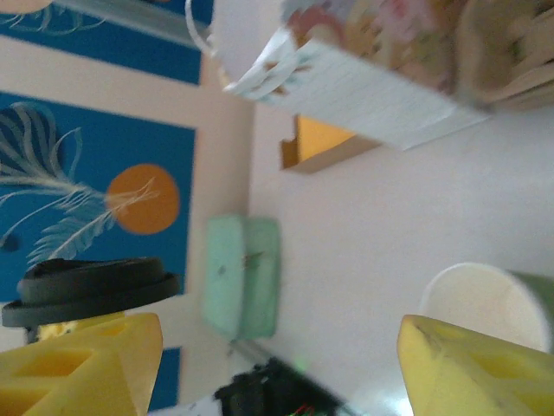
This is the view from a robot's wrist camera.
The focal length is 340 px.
How much distance separates the camera from the black round lid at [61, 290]?
157 millimeters

In which direction and by how much should the end effector translate sideways to align with the black round lid?
102 millimeters to the left

How far away from the fingertips is the cup?
283 millimeters

